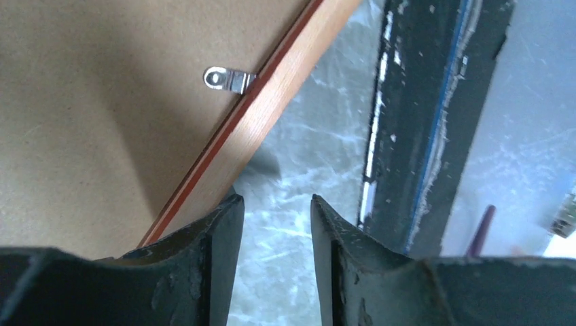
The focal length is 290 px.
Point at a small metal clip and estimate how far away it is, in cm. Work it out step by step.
Location: (227, 79)
Endpoints: (203, 74), (249, 84)
Size in pixels = sqrt((249 - 203)**2 + (84 - 74)**2) = 47 px
Physical size ~ 2.0 cm
Distance = focal length * physical size / size in pixels = 290 * 2.0 / 47 = 12.3 cm
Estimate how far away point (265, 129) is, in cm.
13.4
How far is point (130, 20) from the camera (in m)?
0.099
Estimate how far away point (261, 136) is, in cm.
13.5
